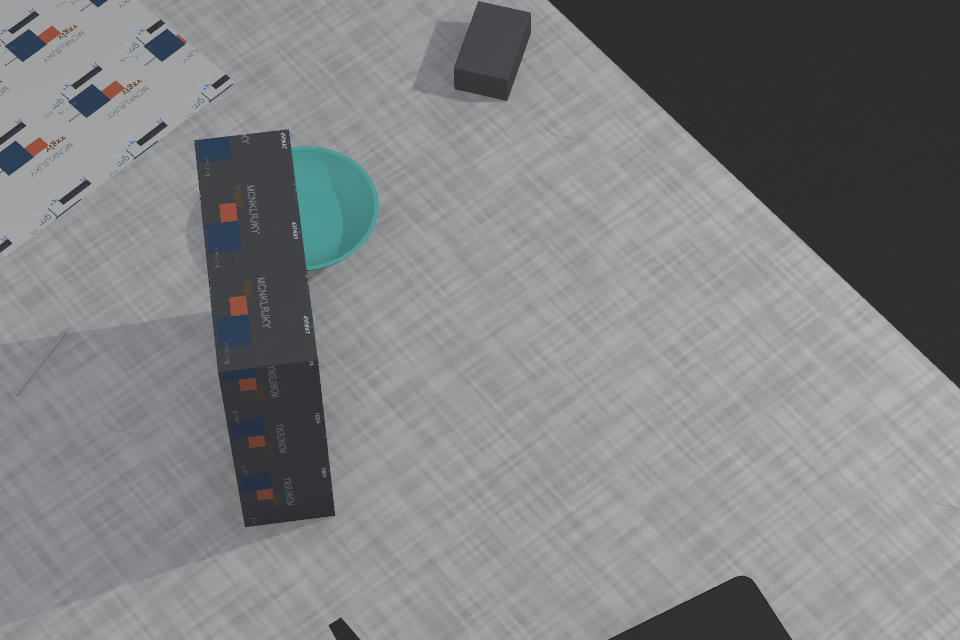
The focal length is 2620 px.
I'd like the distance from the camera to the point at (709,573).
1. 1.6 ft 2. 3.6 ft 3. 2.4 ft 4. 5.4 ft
4. 5.4 ft

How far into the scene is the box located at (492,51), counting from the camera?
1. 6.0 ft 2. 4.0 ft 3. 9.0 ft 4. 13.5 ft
1. 6.0 ft

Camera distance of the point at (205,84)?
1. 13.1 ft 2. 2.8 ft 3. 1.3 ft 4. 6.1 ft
4. 6.1 ft

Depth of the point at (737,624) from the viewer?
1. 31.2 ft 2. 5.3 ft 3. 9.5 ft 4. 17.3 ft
2. 5.3 ft

